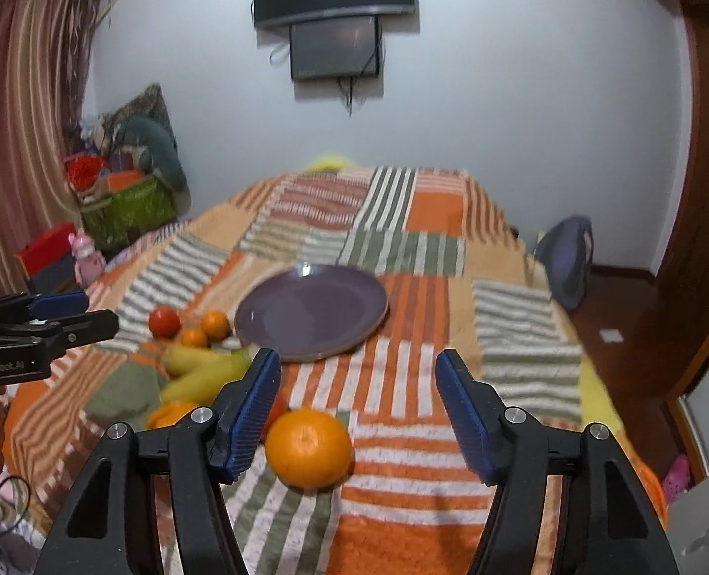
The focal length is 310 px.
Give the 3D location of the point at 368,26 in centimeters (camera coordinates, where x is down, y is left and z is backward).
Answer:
(-108.2, -5.5, -92.7)

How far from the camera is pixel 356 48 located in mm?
991

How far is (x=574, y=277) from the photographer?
1.139 m

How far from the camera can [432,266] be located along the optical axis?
1.689ft

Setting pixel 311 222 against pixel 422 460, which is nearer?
pixel 422 460

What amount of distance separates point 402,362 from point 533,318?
0.674 feet

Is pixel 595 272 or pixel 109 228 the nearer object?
pixel 109 228

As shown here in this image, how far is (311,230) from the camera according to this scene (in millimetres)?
593

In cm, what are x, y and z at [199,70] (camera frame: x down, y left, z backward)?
(-112.8, 81.5, -114.3)

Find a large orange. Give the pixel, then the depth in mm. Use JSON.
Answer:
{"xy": [308, 447], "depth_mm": 184}

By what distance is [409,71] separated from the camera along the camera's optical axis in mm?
1080

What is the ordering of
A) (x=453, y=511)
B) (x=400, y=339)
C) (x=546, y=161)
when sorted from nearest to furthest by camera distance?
(x=453, y=511), (x=400, y=339), (x=546, y=161)

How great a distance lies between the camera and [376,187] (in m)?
0.688

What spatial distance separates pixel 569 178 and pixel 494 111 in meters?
0.525

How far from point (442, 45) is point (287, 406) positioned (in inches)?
56.63

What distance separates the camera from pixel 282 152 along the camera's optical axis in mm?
1375

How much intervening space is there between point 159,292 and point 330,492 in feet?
1.358

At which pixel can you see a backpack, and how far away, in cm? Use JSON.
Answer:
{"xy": [566, 260], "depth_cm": 115.2}

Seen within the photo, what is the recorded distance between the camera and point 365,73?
106.3cm
